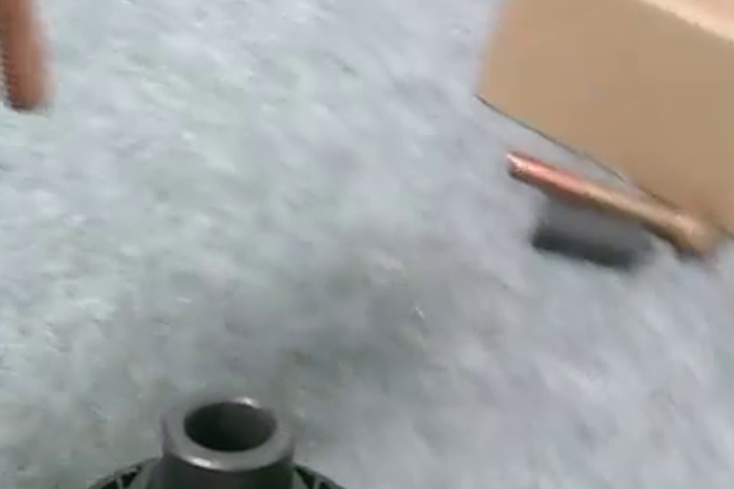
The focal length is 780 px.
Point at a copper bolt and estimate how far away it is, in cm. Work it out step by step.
Pixel: (695, 237)
Endpoints: (508, 167), (715, 243)
Span in pixels = √((715 - 508)² + (243 - 167)²) = 221 px
Physical span ≈ 7.5 cm
Distance from the camera = focal length × physical span / span in pixels = 780 × 7.5 / 221 = 26.5 cm
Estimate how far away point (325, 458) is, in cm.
23.9
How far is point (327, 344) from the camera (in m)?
0.259
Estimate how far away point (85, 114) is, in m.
0.315
